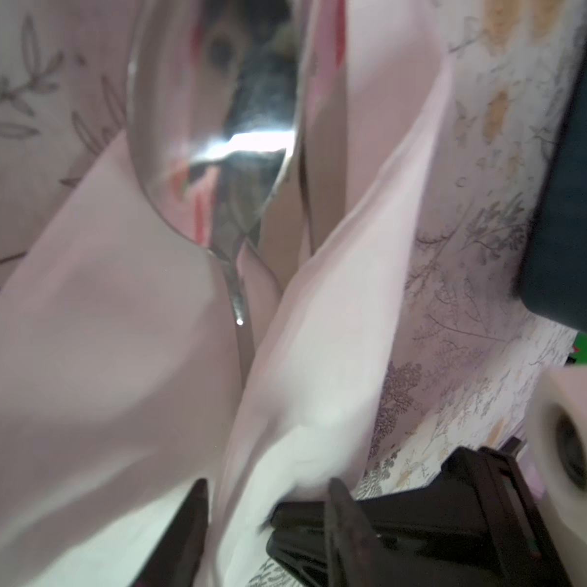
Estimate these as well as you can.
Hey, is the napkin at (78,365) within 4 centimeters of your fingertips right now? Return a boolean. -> False
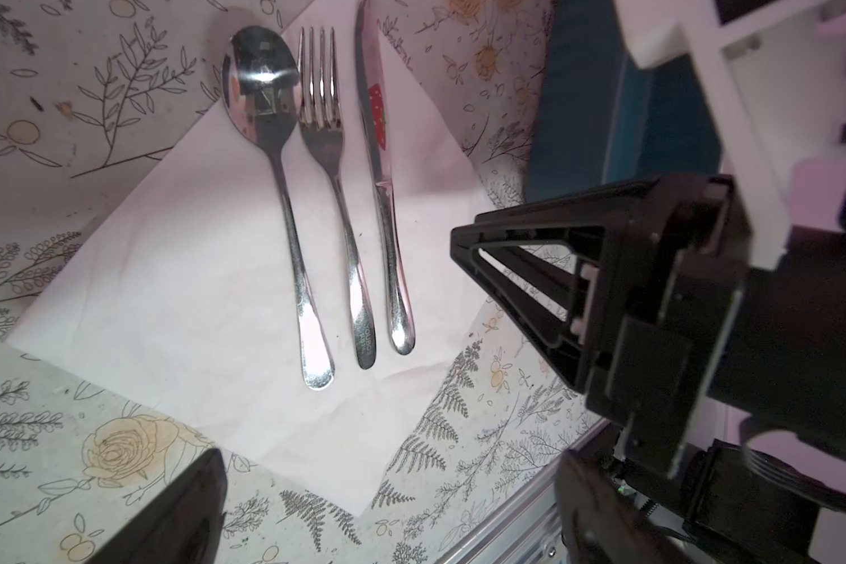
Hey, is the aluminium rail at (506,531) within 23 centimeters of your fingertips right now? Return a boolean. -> False
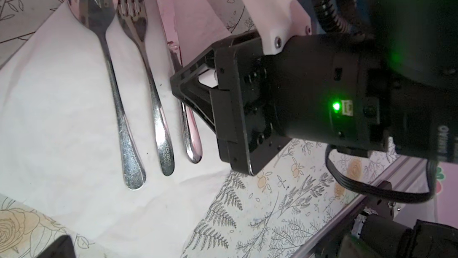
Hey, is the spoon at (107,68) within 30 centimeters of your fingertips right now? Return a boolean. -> True
